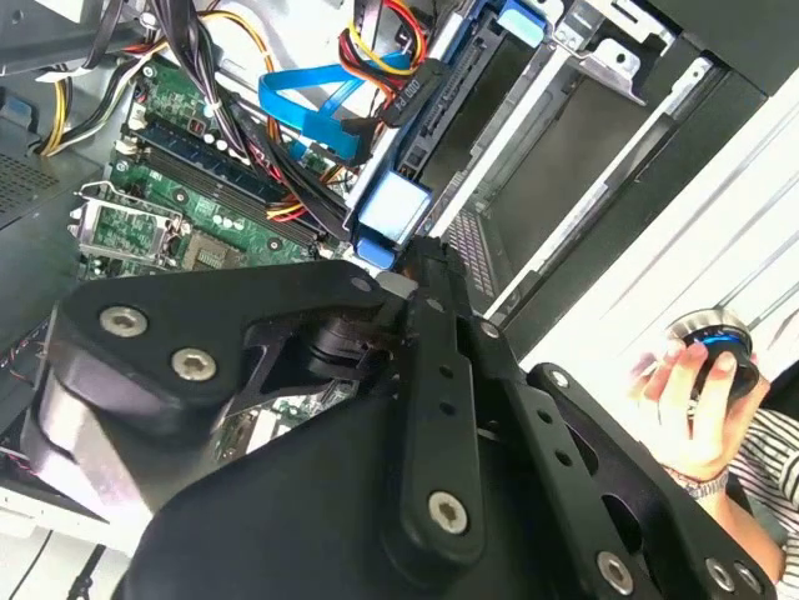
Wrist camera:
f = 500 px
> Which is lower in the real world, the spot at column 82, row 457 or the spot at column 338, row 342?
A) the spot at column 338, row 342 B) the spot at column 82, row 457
A
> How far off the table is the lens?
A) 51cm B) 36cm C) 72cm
B
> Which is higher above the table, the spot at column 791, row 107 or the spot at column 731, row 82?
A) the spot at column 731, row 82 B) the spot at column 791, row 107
A
